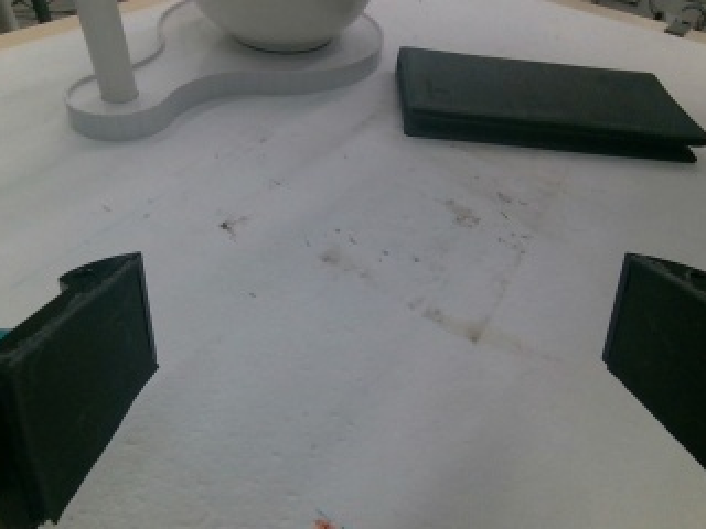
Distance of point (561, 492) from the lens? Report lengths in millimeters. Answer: 151 millimeters
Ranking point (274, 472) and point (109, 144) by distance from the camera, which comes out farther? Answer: point (109, 144)
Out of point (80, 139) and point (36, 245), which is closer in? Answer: point (36, 245)
